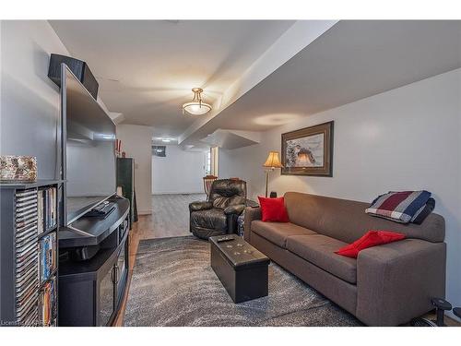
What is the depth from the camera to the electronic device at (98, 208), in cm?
182.1
